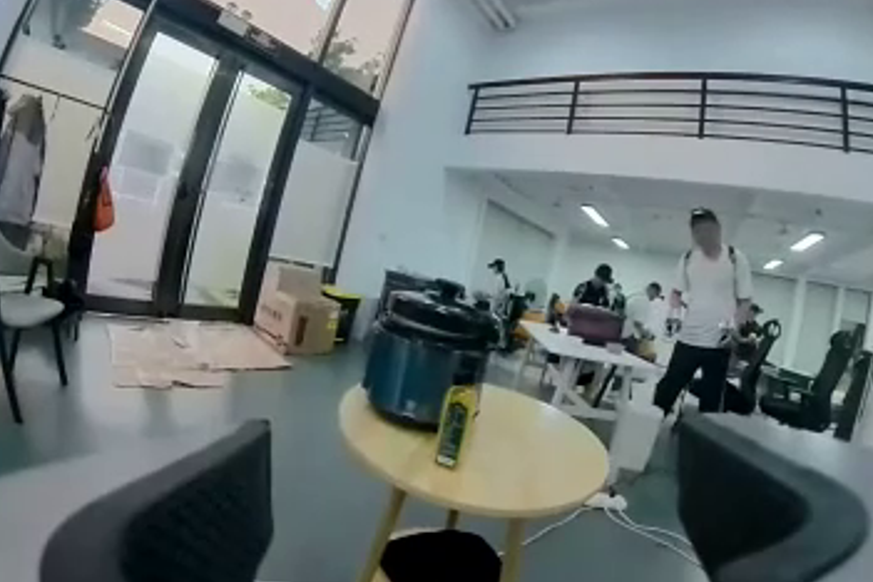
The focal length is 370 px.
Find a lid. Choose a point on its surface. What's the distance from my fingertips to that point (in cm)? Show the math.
Where the fingertips would meet: pixel (508, 415), depth ≈ 11.0 cm
Lid: pixel (438, 317), depth ≈ 70.0 cm
Forward = object depth − fingertip depth = 70.0 − 11.0 = 59.0 cm
Right of the fingertips ≈ -9.1 cm
Down from the fingertips ≈ 8.8 cm
Straight-line distance = √(forward² + right² + down²) = √(59.0² + (-9.1)² + 8.8²) = 60.3 cm
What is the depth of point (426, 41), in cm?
438.6
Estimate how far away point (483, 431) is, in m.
0.75
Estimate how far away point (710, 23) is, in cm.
368.0
